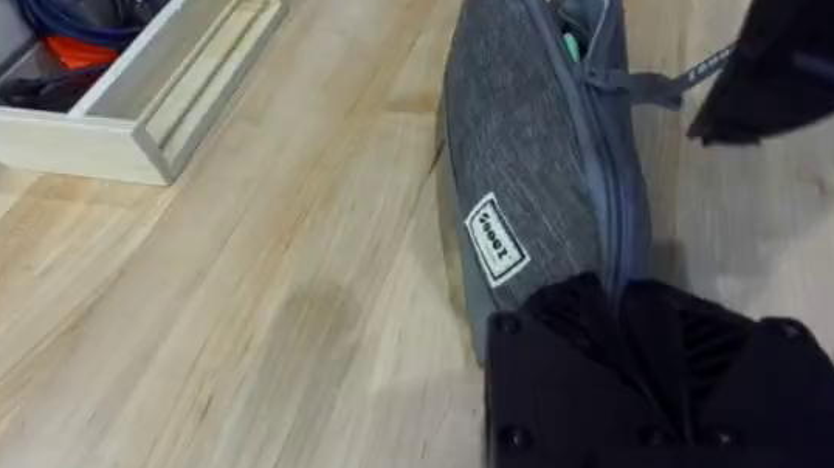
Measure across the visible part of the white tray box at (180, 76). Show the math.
Physical size: about 18.9 cm
Edge pixels: (37, 170), (281, 11)
Apparent size = sqrt((281 - 37)^2 + (170 - 11)^2) = 291 px
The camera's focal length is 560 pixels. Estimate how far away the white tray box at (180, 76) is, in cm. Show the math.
Depth = focal length * physical size / apparent size = 560 * 18.9 / 291 = 36.4 cm
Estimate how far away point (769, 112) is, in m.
0.141
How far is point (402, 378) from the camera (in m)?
0.249
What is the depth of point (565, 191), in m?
0.203
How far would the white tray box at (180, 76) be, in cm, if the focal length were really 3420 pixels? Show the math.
Depth = focal length * physical size / apparent size = 3420 * 18.9 / 291 = 222.1 cm
